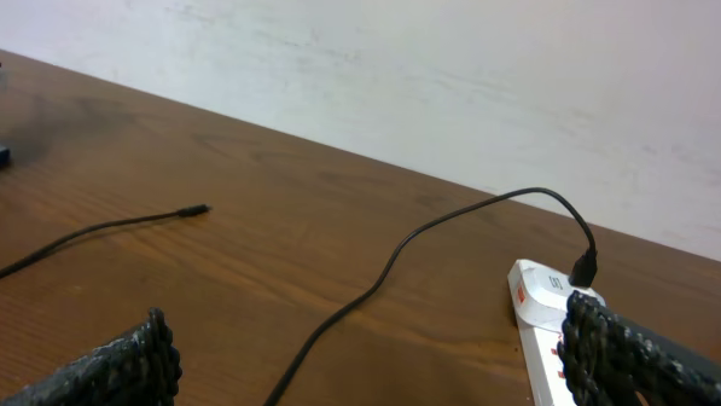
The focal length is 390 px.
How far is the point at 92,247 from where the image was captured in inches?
13.06

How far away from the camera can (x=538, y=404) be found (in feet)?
0.950

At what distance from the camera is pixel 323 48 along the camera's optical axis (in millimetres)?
566

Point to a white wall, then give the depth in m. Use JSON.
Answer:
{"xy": [460, 71], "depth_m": 0.544}

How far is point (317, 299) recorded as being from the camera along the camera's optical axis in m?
0.338

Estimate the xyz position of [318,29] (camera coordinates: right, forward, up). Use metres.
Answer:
(-0.060, 0.556, 0.246)

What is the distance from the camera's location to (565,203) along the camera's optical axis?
58.8 cm

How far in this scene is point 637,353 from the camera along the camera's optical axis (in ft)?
0.234

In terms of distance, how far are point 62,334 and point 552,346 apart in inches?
14.14

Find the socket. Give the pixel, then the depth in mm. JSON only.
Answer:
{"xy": [541, 308], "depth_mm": 322}

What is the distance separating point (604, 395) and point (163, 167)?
0.492 m

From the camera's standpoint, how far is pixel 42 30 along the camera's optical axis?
64.9cm

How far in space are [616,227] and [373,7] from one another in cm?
48.7

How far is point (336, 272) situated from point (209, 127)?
1.149ft

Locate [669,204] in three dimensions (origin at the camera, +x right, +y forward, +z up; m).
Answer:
(0.451, 0.568, -0.003)

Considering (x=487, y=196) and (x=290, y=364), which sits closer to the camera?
(x=290, y=364)

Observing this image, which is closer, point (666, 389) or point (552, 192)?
point (666, 389)

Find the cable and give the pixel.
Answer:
(374,284)

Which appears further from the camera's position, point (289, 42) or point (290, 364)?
point (289, 42)

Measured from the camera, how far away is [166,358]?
0.305ft
